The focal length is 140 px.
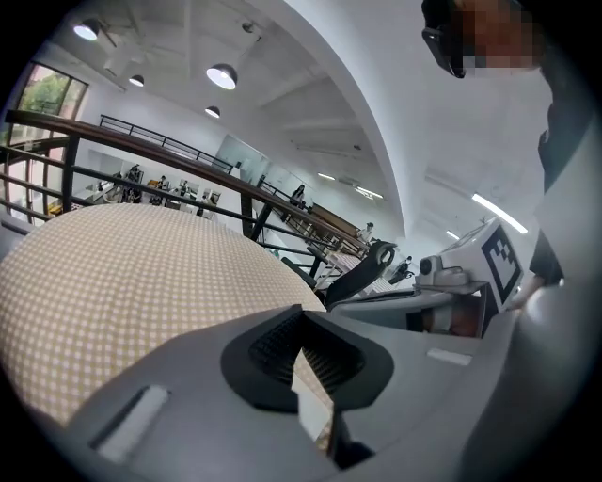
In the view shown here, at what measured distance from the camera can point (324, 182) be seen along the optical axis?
7276 mm

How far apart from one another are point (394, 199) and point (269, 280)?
322.6 centimetres

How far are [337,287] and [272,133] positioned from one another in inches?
277.98

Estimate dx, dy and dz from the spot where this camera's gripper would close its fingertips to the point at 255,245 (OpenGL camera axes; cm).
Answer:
(-24.4, 1.9, -62.1)

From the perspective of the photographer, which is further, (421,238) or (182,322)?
(421,238)

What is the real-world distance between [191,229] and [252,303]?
0.41 m

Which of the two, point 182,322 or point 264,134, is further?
point 264,134

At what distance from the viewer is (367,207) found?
20.441 feet

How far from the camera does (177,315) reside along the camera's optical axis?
222mm

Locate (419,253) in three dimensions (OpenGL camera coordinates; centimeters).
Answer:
(512.5, -64.4, -497.2)

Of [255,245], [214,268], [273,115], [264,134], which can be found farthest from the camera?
[264,134]

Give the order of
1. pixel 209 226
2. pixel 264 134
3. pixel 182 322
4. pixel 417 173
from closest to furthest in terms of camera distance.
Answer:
pixel 182 322 < pixel 209 226 < pixel 417 173 < pixel 264 134

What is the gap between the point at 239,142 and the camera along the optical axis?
5568 millimetres

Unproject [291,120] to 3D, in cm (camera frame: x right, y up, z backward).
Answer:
(-34.0, 454.8, -453.3)

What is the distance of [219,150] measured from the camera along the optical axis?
5.23 metres

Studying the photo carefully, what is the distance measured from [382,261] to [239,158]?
24.146 ft

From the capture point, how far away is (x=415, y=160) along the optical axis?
2.27m

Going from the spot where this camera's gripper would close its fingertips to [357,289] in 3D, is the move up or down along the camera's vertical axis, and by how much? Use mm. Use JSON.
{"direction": "down", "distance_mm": 272}

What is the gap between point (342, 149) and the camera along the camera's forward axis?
4716 millimetres

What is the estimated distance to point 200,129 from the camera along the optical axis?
4.20 m

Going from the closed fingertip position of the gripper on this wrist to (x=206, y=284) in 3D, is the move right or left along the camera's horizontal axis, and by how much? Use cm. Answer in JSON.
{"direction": "left", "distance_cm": 26.9}

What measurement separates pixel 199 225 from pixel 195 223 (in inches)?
0.92

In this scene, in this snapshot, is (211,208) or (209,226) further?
(211,208)

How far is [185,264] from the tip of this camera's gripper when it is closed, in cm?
42.7

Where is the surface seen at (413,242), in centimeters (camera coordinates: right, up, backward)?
(491.0, -16.2, -517.3)

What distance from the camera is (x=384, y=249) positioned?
2.791 feet

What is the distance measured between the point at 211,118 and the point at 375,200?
8.09 m
